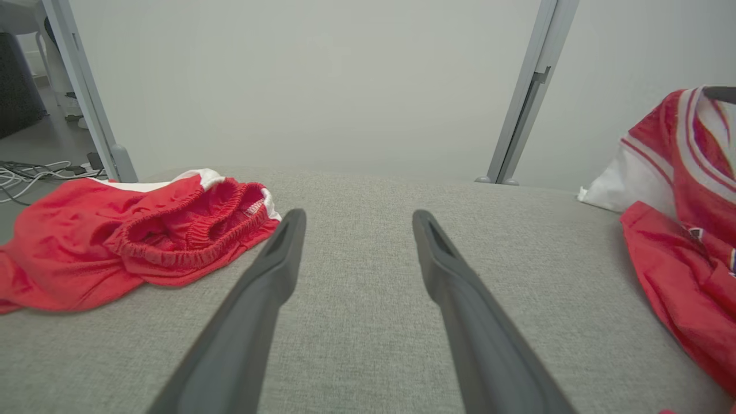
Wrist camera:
Question: How far is the spot at column 278, row 187 located from the grey post at pixel column 523, row 98?
Answer: ~0.553 m.

Question: The grey post at pixel column 523, row 98 is how far from the camera?
Answer: ~0.603 m.

Question: Which of the two, the spot at column 559, row 367 or the spot at column 556, row 244, is further from the camera?
Answer: The spot at column 556, row 244.

Question: I'd like the distance from the camera to the spot at column 658, row 201.
Answer: ~0.303 m.

Question: What is the distance between the spot at column 556, row 244 and the spot at column 284, row 199, measured point to point?
Answer: ~0.288 m.

Question: Checking: how far is the spot at column 675, row 66 from my camera right now?
Answer: ~0.531 m.

Question: Tell me the distance between the camera and the spot at column 284, row 199.
Answer: ~0.325 m.

Question: Depth to the spot at column 278, row 187, please.
Answer: ~0.354 m.

